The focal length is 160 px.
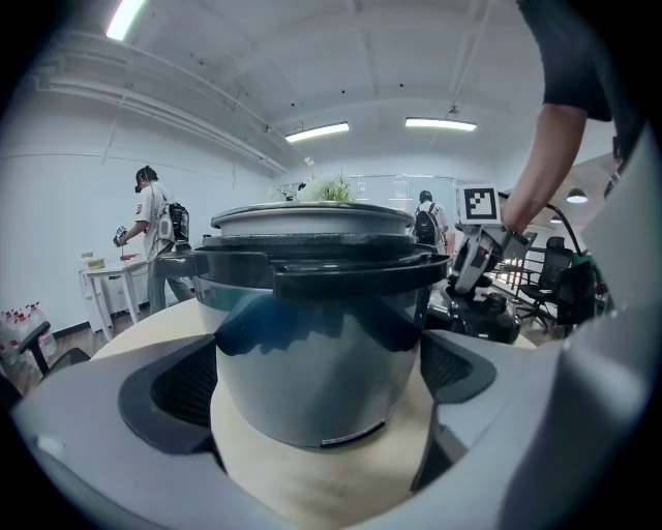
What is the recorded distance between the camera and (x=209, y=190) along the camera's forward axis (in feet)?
7.678

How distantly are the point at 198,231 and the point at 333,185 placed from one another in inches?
119.55

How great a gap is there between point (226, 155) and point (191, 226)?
1.651 m

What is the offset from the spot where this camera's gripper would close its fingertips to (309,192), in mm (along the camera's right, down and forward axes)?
(-46, -204, 199)

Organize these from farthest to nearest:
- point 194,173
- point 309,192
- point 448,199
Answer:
point 448,199
point 194,173
point 309,192

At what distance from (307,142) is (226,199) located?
8.419ft

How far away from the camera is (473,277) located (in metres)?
0.200

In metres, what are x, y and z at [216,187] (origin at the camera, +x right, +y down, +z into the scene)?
(-2.150, -1.469, 2.464)

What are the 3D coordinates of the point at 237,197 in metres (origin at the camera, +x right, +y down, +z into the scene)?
(-1.966, -1.447, 2.960)

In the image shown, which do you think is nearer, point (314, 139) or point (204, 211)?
point (204, 211)

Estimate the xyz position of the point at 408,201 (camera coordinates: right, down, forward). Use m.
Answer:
(1.825, -1.425, 3.189)

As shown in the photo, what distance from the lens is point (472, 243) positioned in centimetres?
20.8

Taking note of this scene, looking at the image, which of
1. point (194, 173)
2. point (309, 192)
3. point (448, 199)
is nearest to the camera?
point (309, 192)

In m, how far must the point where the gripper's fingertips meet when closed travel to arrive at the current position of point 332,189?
0.299

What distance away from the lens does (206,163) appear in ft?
7.047

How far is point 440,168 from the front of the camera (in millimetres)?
2791

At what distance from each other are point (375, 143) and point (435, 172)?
61.22 inches

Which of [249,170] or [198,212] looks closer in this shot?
[198,212]

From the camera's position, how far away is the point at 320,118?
8.799 feet

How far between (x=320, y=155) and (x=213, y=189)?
265.0 centimetres

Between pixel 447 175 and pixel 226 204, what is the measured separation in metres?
4.873

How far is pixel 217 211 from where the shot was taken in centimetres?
258.1

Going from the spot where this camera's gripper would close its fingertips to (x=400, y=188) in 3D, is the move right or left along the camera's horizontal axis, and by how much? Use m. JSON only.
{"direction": "right", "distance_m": 1.660}

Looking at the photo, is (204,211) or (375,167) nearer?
(204,211)

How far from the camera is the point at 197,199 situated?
2.140 metres

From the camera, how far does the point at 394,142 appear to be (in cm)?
294.9
